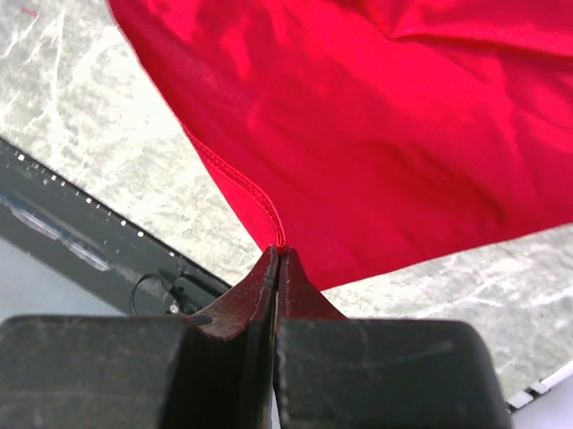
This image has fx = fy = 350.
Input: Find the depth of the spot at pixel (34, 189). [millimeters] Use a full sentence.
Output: In camera coordinates, the spot at pixel (34, 189) has a depth of 362 mm.
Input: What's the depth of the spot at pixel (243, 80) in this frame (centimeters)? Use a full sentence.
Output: Seen from the camera, the spot at pixel (243, 80) lies at a depth of 26.6 cm.
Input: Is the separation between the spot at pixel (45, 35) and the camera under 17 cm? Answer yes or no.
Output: no
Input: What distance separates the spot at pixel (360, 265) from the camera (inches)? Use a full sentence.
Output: From the viewpoint of this photo, the spot at pixel (360, 265) is 12.2 in away.
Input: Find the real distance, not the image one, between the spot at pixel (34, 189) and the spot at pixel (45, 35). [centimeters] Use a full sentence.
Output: Measured in 3D, the distance from the spot at pixel (34, 189) to the spot at pixel (45, 35) is 15.5 cm.
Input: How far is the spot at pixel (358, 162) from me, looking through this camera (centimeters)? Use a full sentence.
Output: The camera is separated from the spot at pixel (358, 162) by 27.2 cm.
